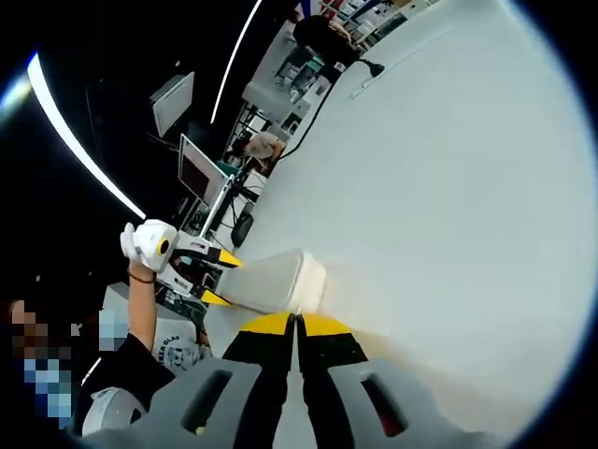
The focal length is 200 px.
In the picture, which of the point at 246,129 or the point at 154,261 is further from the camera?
the point at 246,129

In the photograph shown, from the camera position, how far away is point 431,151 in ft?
0.53

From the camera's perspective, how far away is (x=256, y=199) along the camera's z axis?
0.85 metres

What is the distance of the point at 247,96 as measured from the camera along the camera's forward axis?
4.36 meters

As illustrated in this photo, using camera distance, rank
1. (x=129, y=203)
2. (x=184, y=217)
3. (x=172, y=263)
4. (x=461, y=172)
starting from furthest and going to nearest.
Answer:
1. (x=184, y=217)
2. (x=129, y=203)
3. (x=172, y=263)
4. (x=461, y=172)

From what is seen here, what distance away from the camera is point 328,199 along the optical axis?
0.30m

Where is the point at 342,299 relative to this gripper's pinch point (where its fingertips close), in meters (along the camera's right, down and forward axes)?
(0.033, 0.017, 0.048)

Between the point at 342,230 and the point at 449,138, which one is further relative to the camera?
the point at 342,230

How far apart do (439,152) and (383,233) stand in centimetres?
10.5

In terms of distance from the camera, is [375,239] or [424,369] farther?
[375,239]

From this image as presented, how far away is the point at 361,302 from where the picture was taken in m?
0.16

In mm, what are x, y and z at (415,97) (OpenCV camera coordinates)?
(187, -199, 221)

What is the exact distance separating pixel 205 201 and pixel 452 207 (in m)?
0.89

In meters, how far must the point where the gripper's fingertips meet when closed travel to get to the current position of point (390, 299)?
0.06

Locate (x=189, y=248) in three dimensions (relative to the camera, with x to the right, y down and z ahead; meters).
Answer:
(-0.168, 0.038, 0.275)

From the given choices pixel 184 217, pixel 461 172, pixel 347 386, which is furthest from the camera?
pixel 184 217

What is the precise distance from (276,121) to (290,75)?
1366 mm

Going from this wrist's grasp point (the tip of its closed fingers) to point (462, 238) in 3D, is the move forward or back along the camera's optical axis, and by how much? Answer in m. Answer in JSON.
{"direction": "back", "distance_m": 0.024}

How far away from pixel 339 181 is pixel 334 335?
24.6 centimetres

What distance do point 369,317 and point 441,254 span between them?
0.248ft

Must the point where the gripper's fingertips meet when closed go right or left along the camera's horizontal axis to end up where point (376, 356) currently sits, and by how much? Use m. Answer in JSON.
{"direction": "right", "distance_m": 0.048}

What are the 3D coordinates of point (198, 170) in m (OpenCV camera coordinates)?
(-0.369, -0.202, 0.662)

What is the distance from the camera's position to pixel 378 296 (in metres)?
0.14

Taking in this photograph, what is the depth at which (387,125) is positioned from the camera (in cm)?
25.2

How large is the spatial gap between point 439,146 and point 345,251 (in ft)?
0.51

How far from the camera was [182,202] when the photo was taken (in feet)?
15.18

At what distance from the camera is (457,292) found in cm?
9.0
